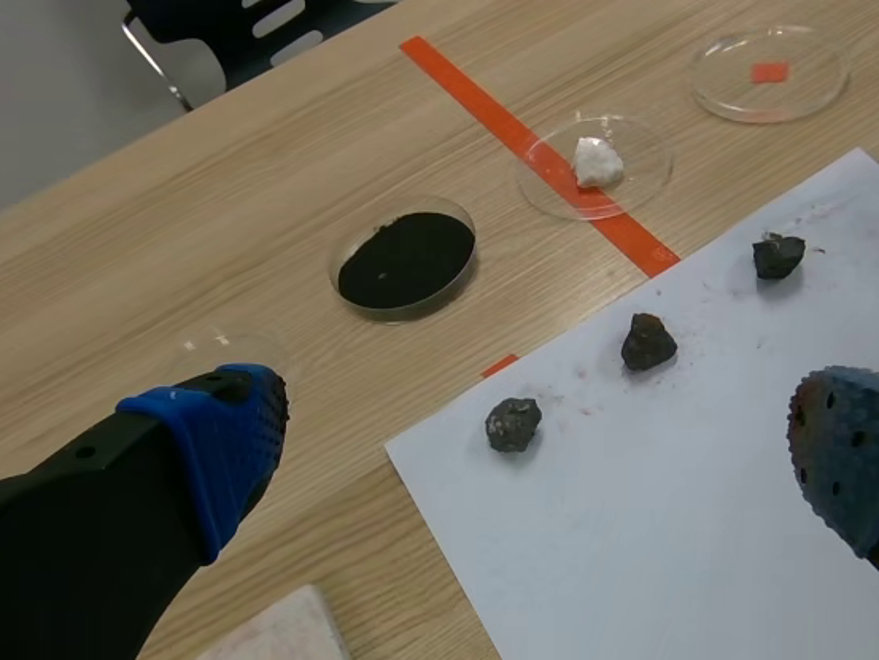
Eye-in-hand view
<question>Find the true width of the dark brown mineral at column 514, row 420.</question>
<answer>0.023 meters.</answer>
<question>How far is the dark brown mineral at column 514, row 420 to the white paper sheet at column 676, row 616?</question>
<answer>0.104 meters.</answer>
